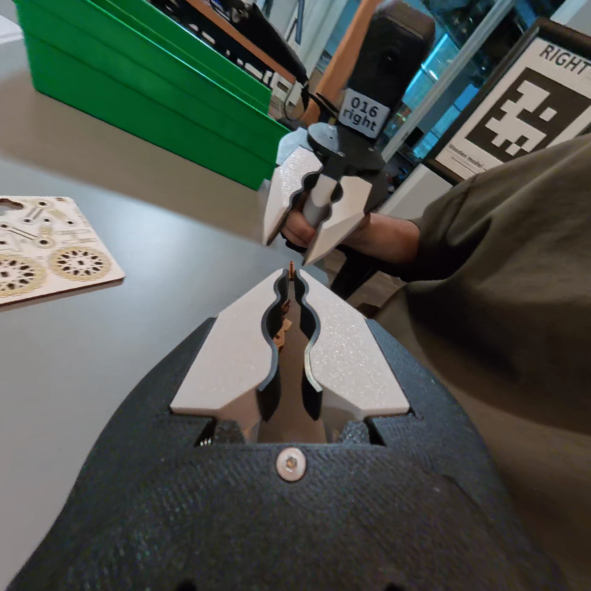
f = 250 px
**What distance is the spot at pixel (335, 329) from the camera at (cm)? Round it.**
~9cm

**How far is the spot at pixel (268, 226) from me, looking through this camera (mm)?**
~152mm

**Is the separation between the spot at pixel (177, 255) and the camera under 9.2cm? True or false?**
false

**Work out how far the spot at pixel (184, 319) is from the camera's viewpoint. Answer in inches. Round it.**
~8in

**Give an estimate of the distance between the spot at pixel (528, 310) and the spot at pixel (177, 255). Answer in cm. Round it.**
~31cm

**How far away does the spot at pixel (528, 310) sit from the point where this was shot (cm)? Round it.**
~21cm

